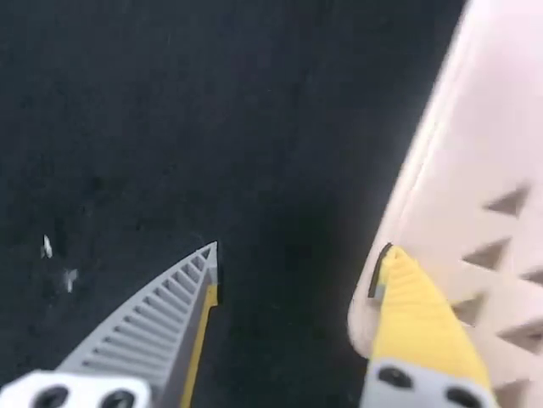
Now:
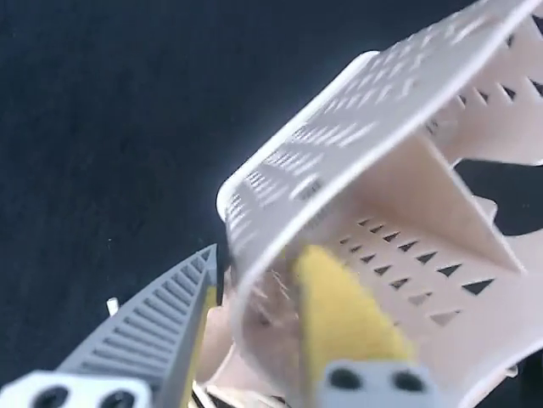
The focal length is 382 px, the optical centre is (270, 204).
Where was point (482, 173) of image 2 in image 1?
out of view
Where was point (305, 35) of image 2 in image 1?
out of view
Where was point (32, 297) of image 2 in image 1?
out of view
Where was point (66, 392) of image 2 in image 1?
on the gripper
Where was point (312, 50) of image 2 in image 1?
out of view
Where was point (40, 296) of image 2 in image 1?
out of view
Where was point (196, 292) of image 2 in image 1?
on the gripper
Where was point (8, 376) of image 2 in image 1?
out of view
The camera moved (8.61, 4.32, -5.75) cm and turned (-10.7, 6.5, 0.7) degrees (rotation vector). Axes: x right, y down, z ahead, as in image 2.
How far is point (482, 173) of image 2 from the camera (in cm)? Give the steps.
Same point in image 1: out of view, so can't triangulate
Depth by eye: about 27.0 cm
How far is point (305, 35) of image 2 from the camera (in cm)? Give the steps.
Same point in image 1: out of view, so can't triangulate
Depth by eye: about 22.9 cm
